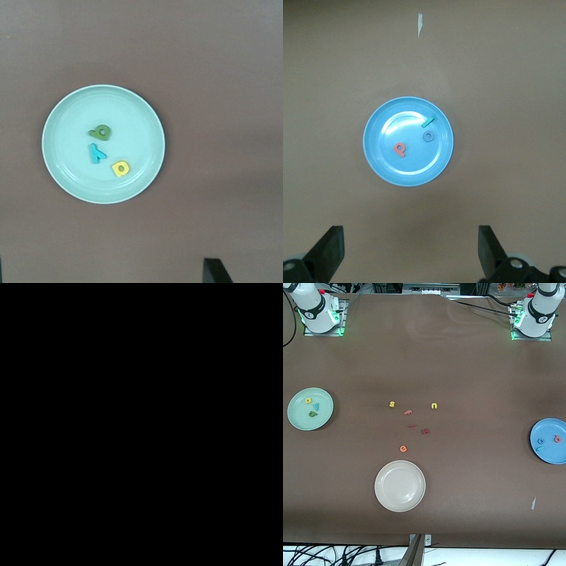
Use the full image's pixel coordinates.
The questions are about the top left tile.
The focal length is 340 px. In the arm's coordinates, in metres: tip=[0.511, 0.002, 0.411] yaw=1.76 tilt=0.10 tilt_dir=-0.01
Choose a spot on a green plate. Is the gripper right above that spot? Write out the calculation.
Green plate: at (64, 167)
Spot straight below the gripper: (123, 125)
Error right in the picture ≈ -0.100 m
Error up in the picture ≈ -0.070 m
Picture right, in the arm's axes = (cos(yaw), sin(yaw)) = (cos(1.76), sin(1.76)) = (-0.188, 0.982)
Picture up, in the arm's axes = (-sin(yaw), cos(yaw)) = (-0.982, -0.188)
Move = error right * picture right + error up * picture up = -0.100 * (-0.188, 0.982) + (-0.070) * (-0.982, -0.188) = (0.088, -0.085) m
Goal = tip + move = (0.511, 0.002) + (0.088, -0.085) = (0.599, -0.083) m
Length of the move = sqrt(0.088^2 + (-0.085)^2) = 0.122 m
Lined up (within 0.02 m)? 0.122 >= 0.02, so no
